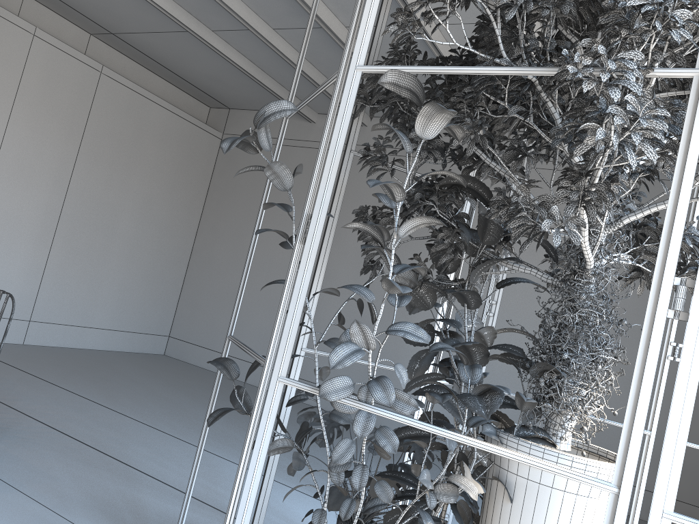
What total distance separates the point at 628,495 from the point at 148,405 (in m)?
5.51

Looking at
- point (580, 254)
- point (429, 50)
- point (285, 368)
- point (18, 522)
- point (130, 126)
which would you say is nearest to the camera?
point (285, 368)

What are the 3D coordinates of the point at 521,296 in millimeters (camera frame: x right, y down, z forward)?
(2135, 429, 7527)

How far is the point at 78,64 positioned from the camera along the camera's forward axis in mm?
7891

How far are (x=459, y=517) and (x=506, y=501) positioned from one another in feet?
0.81

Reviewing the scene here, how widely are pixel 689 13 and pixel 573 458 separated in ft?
4.95

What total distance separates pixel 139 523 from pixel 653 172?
310 centimetres

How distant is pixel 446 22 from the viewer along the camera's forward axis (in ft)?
7.01

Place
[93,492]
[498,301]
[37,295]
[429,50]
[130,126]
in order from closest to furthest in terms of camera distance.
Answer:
[93,492] < [498,301] < [429,50] < [37,295] < [130,126]

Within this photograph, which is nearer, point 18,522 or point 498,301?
point 18,522

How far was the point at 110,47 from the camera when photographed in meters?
8.77

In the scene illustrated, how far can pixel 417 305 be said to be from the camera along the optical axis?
293 centimetres

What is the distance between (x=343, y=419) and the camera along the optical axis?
234 centimetres

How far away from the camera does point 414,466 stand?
2.40 m

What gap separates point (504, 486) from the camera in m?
2.33

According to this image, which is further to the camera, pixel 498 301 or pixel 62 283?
pixel 62 283

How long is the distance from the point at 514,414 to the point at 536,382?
5.25m

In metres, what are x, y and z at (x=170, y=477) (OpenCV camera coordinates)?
(-1.25, 1.50, 4.21)

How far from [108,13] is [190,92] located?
250cm

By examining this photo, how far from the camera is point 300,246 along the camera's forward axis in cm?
214

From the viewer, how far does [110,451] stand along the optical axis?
4465 mm

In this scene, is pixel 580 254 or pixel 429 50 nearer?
pixel 580 254

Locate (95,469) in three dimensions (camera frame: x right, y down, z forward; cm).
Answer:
(-169, 138, 403)
